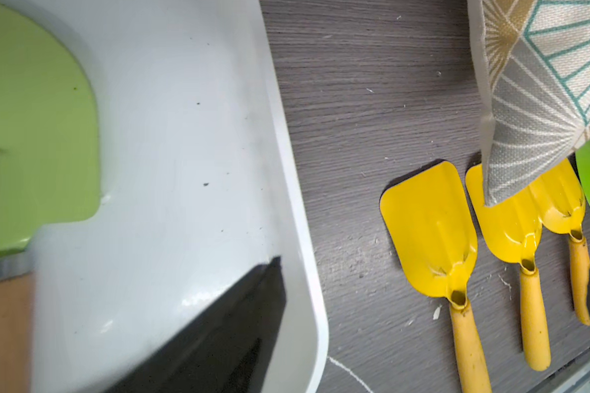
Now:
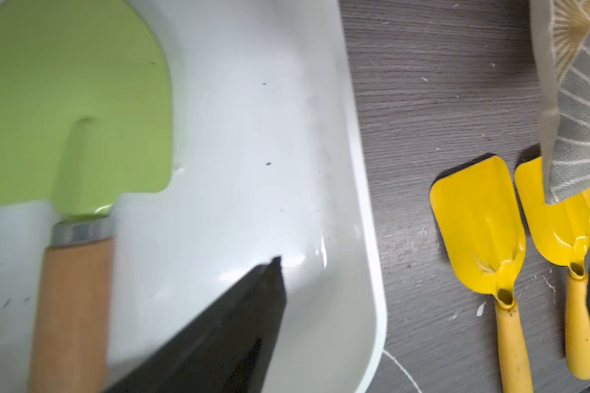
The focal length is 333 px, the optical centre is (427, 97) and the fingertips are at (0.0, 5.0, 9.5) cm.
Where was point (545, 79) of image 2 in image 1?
[481, 86]
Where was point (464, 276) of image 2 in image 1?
[417, 282]
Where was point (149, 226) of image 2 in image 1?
[74, 258]
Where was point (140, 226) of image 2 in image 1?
[63, 258]
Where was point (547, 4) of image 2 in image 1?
[479, 15]
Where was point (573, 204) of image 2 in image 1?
[521, 203]
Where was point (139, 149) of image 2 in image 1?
[59, 178]
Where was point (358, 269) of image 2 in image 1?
[299, 283]
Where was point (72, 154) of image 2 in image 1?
out of view
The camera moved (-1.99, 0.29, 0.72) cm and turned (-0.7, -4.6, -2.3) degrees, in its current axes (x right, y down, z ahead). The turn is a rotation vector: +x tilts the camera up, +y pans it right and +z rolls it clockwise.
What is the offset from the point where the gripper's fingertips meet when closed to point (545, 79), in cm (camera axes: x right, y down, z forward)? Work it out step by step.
In image 1: (481, 86)
Lens distortion: small
With the camera's turn undone = (481, 86) rotated by (0.7, 4.6, 2.3) degrees = (509, 84)
Shift in x = 509 - 545 = -36 px
Pixels from centre = 509 - 427 = 82 px
Depth = (focal length * move right - pixels from centre * move ahead) / shift = (333 * (-1.99) - 82 * 0.72) / (-36) = (-662.67 - 59.04) / (-36) = -721.71 / (-36) = 20.0 cm
Right of the camera = (x - centre x) * depth / focal length = (545 - 427) * 20.0 / 333 = 7.1 cm
Down from the camera = (y - centre y) * depth / focal length = (79 - 97) * 20.0 / 333 = -1.1 cm
Offset = (right, down, depth) - fingertips = (7.1, -1.1, 20.0) - (0.0, 5.0, 9.5) = (7.1, -6.1, 10.5) cm
Would the fingertips close on that exact spot? no
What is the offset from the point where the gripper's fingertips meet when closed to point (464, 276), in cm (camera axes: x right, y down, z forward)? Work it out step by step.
In image 1: (417, 282)
Lens distortion: small
With the camera's turn undone = (417, 282) rotated by (0.7, 4.6, 2.3) degrees = (436, 277)
Shift in x = 436 - 464 = -28 px
Pixels from centre = 436 - 427 = 9 px
Depth = (focal length * move right - pixels from centre * move ahead) / shift = (333 * (-1.99) - 9 * 0.72) / (-28) = (-662.67 - 6.48) / (-28) = -669.15 / (-28) = 23.9 cm
Right of the camera ~ 2.6 cm
Down from the camera ~ 12.1 cm
Offset = (right, down, depth) - fingertips = (2.6, 12.1, 23.9) - (0.0, 5.0, 9.5) = (2.6, 7.1, 14.4) cm
Would the fingertips close on that exact spot? no
